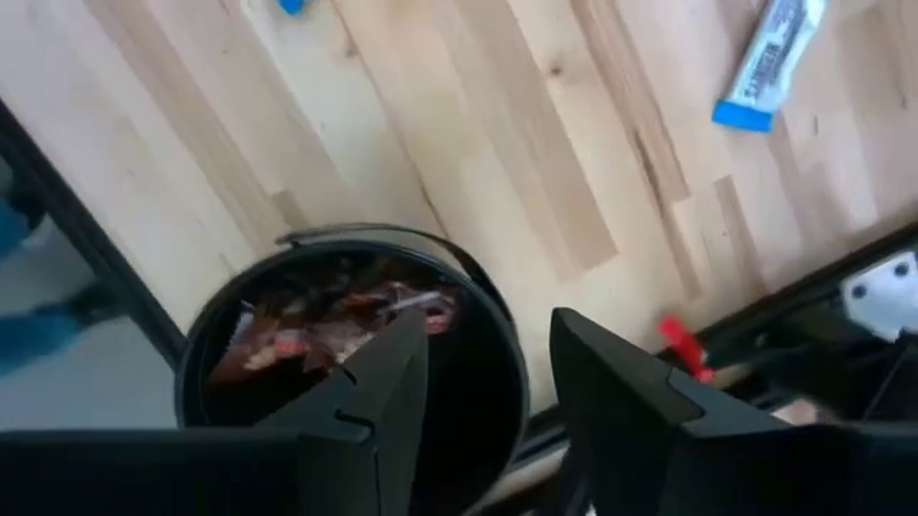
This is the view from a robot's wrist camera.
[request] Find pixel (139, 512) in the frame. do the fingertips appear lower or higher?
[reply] higher
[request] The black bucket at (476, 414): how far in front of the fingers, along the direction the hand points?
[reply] about 9.8 cm
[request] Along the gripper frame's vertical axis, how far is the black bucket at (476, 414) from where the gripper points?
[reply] 10.4 cm down
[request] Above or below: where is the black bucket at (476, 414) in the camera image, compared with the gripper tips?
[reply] below
